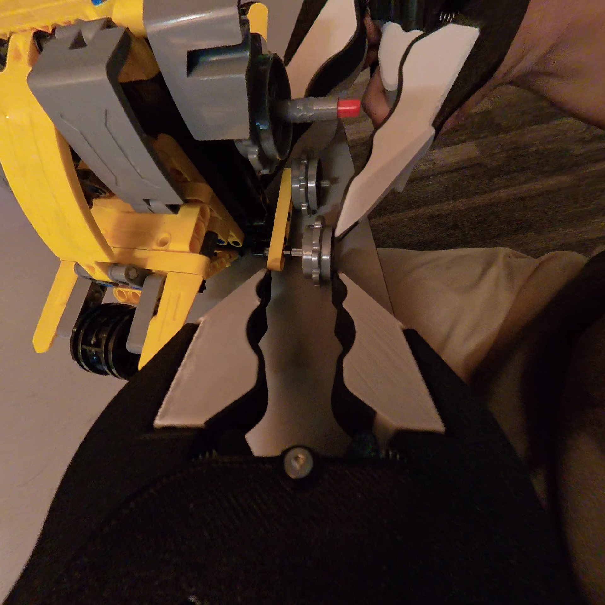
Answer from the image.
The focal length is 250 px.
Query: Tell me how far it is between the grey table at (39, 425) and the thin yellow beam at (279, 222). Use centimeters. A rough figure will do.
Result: Approximately 21 centimeters.
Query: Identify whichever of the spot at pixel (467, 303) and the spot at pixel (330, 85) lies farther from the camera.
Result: The spot at pixel (467, 303).
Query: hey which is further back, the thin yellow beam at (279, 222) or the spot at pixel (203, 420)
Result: The thin yellow beam at (279, 222).
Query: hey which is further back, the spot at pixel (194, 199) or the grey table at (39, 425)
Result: The grey table at (39, 425).
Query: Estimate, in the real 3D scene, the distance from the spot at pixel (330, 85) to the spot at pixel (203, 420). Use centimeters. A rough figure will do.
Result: Approximately 17 centimeters.
